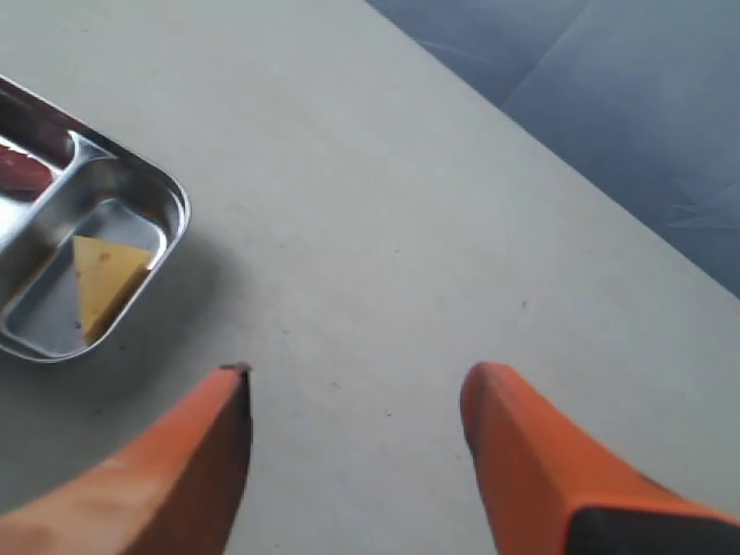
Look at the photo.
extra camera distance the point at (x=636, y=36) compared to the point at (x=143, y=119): 8.8 cm
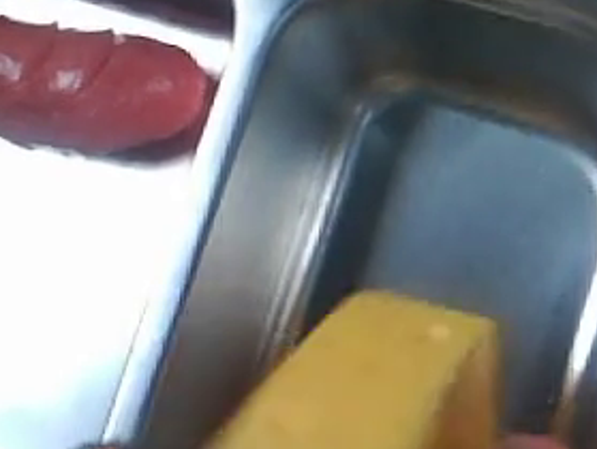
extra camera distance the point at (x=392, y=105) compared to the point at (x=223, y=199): 3.7 cm
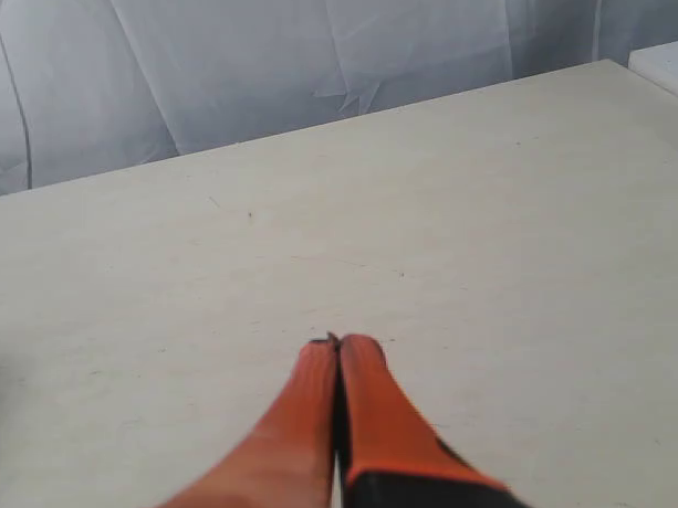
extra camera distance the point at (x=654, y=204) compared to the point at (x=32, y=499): 10.1 cm
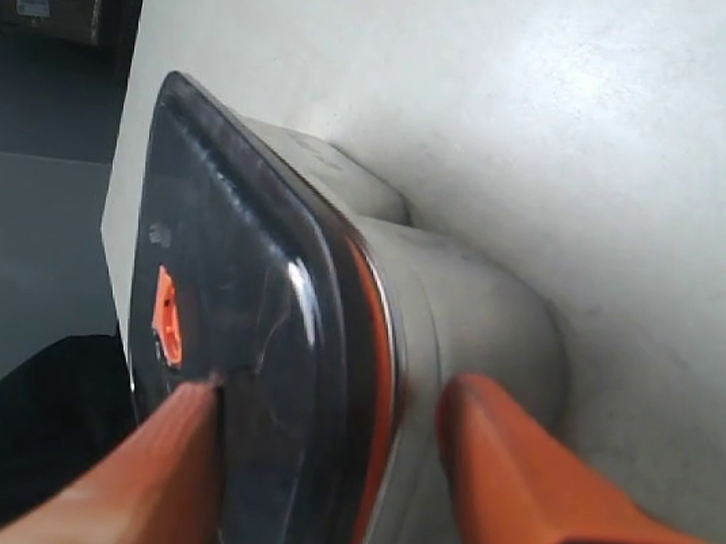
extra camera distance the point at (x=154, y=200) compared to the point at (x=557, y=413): 8.6 cm
